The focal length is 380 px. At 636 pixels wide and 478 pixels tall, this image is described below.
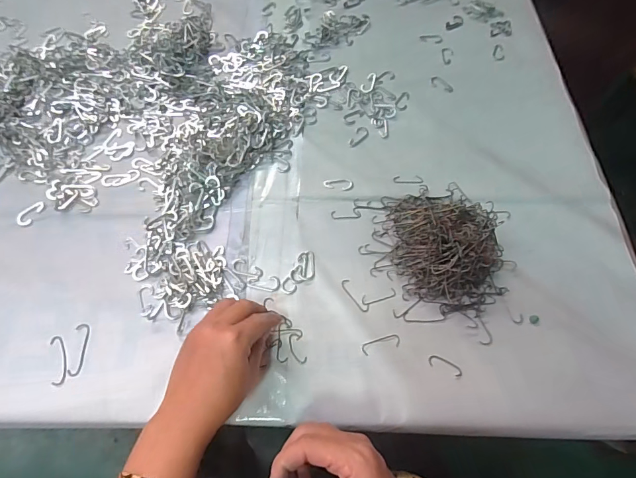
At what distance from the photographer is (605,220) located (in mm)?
470

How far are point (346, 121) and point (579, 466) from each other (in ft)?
4.251

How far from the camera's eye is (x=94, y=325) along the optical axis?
412 mm

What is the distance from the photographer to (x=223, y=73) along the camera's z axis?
0.592 metres

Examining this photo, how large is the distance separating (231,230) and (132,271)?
12.4cm

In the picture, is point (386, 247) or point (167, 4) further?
point (167, 4)

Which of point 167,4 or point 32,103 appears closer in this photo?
point 32,103

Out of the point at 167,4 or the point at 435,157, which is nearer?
the point at 435,157

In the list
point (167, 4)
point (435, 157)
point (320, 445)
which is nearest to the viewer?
point (320, 445)

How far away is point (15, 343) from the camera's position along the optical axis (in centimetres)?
39.5

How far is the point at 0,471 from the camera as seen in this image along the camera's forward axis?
1125 millimetres

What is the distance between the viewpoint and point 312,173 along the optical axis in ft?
1.667

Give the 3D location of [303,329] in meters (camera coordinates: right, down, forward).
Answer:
(-0.016, 0.098, 0.414)

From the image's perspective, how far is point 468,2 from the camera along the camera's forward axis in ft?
2.208

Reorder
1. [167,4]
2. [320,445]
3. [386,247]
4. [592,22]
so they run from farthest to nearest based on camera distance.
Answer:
[592,22] → [167,4] → [386,247] → [320,445]

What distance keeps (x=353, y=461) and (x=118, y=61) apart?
639 mm

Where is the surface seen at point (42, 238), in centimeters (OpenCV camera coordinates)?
(-33.7, 0.0, 46.0)

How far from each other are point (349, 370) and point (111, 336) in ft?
0.842

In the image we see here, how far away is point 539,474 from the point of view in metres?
1.256

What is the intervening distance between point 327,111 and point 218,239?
0.248m

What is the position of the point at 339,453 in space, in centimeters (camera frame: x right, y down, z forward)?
(1.5, 14.8, 26.4)

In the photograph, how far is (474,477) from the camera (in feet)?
4.451

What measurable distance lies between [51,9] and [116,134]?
33.6 cm
